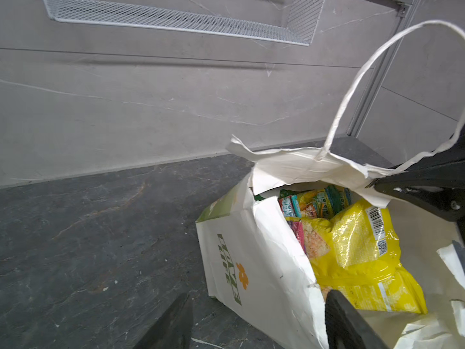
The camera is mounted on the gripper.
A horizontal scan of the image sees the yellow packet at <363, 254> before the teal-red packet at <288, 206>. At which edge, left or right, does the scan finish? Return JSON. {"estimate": "left"}
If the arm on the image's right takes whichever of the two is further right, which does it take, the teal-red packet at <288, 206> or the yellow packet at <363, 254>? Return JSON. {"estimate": "the yellow packet"}
